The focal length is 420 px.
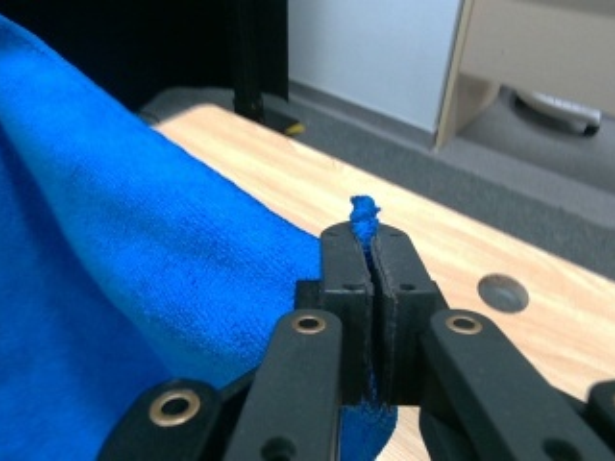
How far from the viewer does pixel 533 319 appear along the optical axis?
38.6cm

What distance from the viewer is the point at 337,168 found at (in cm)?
57.2

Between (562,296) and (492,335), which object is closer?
(492,335)

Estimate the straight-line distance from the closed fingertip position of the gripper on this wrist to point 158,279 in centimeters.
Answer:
8.5

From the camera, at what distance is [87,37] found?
147.4 centimetres

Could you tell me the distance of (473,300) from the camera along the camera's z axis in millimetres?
404

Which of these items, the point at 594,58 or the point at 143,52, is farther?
the point at 143,52

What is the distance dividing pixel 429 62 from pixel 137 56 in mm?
1110

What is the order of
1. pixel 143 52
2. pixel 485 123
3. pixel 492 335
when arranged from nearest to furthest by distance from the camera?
pixel 492 335 < pixel 143 52 < pixel 485 123

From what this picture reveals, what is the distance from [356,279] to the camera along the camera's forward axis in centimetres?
8.1

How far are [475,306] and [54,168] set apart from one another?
36.2 cm

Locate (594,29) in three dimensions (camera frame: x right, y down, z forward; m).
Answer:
(0.803, -0.561, 1.125)

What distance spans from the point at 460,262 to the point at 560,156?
1.437 meters

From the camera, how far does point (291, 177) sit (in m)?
0.557

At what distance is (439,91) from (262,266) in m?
1.533

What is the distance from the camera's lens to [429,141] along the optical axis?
163.1 centimetres

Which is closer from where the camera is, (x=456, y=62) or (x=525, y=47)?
(x=525, y=47)

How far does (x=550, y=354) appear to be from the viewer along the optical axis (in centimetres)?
36.0

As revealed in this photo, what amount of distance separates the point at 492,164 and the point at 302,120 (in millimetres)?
807

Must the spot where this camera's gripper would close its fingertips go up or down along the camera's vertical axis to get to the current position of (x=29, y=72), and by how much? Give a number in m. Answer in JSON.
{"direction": "up", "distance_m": 0.083}

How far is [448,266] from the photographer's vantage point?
0.438 metres

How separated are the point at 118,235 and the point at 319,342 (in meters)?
0.132

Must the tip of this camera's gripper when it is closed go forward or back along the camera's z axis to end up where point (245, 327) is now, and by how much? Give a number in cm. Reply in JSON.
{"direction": "forward", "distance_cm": 2.4}

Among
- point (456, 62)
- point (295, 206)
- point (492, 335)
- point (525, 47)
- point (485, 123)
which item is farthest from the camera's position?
point (485, 123)

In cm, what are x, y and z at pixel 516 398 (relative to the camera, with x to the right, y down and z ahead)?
(2.6, 2.1, 5.2)

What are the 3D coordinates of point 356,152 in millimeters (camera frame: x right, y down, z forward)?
(193, -304, 1627)

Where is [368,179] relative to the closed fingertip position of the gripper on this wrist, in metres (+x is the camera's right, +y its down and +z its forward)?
(0.067, -0.074, 0.439)
